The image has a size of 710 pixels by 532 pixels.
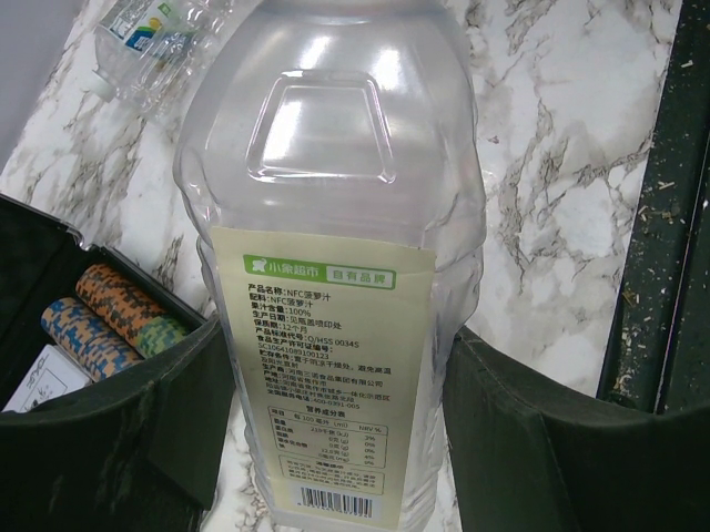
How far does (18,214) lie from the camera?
1.240 feet

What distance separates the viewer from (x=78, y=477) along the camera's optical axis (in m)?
0.060

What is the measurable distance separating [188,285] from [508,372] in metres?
0.370

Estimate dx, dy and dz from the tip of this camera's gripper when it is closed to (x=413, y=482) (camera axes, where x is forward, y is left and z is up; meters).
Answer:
(0.001, -0.026, -0.055)

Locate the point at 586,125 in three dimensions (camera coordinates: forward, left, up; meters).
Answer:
(0.326, -0.173, 0.110)

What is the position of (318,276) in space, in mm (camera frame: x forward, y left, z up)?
(99, 9, -1)

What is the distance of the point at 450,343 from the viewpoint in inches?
4.76

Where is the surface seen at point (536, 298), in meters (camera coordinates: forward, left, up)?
(0.306, -0.126, -0.019)

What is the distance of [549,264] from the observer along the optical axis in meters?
0.309

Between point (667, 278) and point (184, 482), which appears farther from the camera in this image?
point (667, 278)

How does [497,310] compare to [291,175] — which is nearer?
[291,175]

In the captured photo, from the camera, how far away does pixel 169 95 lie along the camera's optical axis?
0.487 m

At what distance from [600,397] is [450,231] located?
245 mm

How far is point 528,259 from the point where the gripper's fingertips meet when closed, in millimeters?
212

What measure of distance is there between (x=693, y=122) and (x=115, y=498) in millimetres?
399

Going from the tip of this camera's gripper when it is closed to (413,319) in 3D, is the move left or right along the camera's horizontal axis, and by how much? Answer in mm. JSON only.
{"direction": "right", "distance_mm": 20}

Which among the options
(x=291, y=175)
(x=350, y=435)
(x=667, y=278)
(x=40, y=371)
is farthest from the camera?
(x=40, y=371)

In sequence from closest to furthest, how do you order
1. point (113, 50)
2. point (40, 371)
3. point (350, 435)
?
1. point (350, 435)
2. point (40, 371)
3. point (113, 50)

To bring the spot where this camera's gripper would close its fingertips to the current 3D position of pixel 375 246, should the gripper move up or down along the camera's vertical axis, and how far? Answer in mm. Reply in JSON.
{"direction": "up", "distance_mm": 24}

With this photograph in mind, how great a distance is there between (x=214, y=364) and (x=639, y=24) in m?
0.400

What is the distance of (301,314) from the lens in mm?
107

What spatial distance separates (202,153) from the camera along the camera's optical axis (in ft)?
0.324

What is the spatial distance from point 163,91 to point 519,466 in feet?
1.785

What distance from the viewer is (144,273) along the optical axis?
0.407 m

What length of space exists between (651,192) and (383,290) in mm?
300

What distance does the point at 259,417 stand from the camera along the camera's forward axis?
13.7 cm

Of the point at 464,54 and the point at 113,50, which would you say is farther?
the point at 113,50
